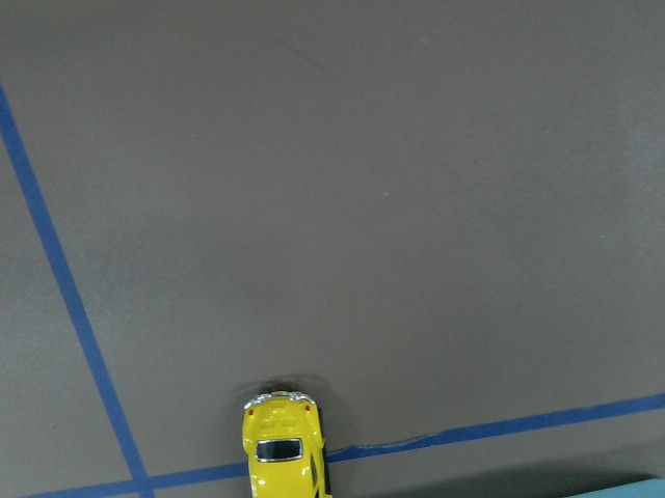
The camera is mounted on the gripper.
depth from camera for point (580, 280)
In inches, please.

10.8in

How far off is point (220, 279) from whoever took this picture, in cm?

28.1cm

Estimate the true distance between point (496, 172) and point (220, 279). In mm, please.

167mm

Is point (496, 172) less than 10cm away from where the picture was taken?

no

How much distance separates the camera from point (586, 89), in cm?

25.1cm

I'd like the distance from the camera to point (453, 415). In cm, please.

29.8cm

